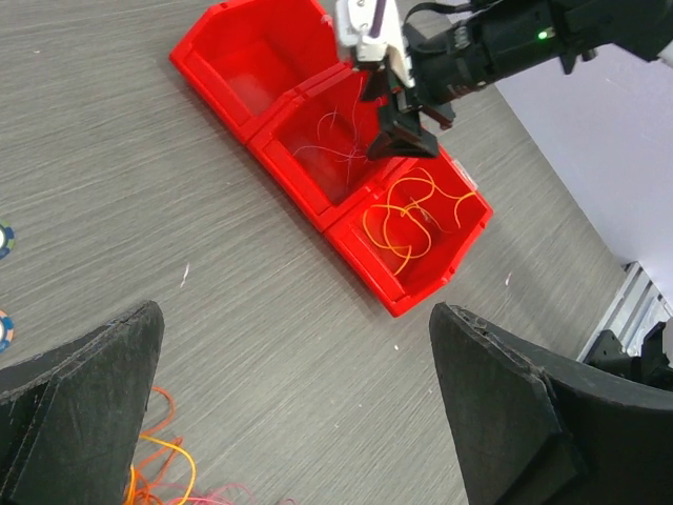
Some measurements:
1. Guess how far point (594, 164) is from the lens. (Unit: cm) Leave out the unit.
82.4
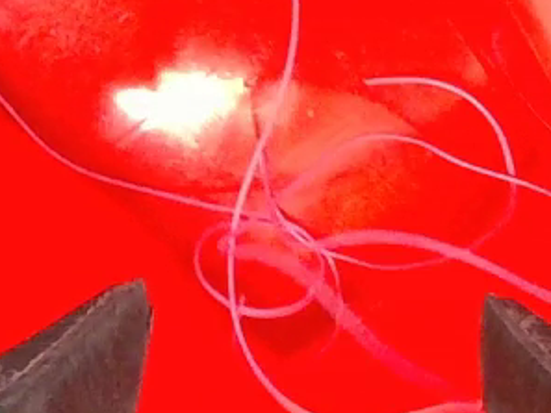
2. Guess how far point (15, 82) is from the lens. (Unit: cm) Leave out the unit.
19.4
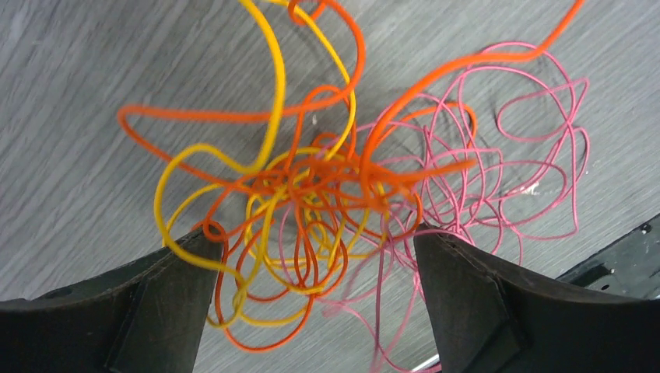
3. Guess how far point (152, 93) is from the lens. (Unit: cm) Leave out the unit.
12.0
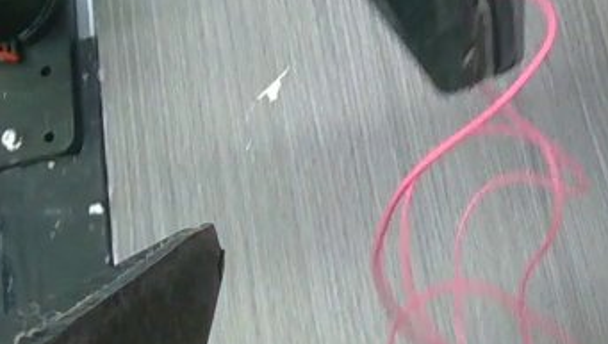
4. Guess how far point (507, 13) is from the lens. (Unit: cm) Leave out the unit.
14.6
